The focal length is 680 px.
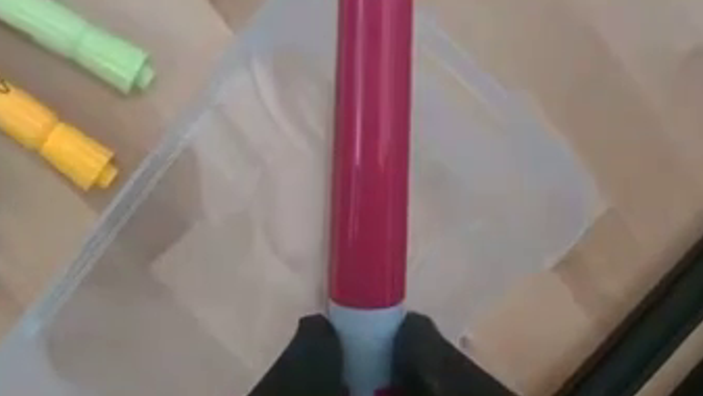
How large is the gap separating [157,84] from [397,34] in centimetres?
20.2

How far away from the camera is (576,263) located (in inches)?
13.56

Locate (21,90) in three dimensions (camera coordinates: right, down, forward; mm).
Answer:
(-125, -41, 250)

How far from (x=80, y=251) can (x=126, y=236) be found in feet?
0.063

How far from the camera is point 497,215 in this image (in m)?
0.327

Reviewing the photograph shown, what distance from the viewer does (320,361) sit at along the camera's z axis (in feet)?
0.276

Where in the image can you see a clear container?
(263, 269)

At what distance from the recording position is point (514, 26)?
0.306 meters

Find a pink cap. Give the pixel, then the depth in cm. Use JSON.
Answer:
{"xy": [374, 121], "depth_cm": 9.4}

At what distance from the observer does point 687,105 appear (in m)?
0.333

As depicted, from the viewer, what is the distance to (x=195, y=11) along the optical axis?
27.9cm

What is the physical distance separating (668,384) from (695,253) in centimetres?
7.2

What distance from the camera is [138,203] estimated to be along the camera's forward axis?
0.274 meters

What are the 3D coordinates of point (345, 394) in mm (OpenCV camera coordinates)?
(-1, 29, 97)

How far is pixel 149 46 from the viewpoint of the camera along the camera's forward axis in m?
0.274

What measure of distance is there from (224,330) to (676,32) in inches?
9.85
